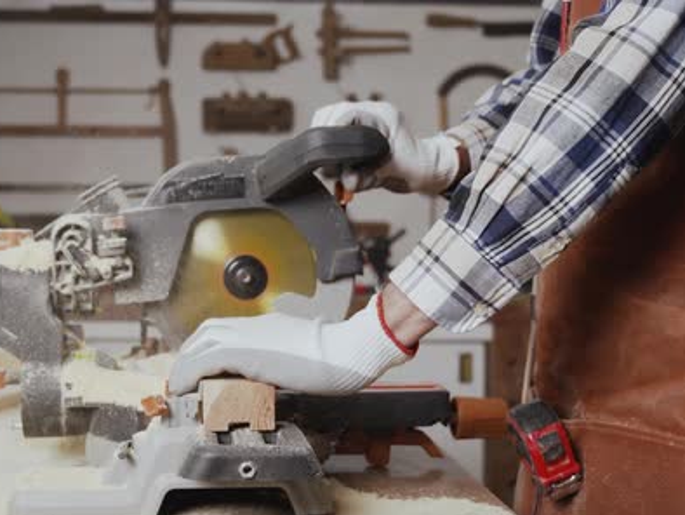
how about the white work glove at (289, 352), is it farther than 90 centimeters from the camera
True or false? True
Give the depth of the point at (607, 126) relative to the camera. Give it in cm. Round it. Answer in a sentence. The point at (607, 126) appears at a camera distance of 116 centimeters.
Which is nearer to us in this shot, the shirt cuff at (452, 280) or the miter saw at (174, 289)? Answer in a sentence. Of the shirt cuff at (452, 280) and the miter saw at (174, 289), the camera is closer to the shirt cuff.
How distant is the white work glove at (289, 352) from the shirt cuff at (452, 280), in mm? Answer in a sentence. A straight line from the shirt cuff at (452, 280) to the white work glove at (289, 352) would be 175 millimeters long.
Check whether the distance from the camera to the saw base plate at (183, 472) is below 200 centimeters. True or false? True
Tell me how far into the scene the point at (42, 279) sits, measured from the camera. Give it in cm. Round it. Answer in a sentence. The camera is separated from the point at (42, 279) by 137 centimeters.
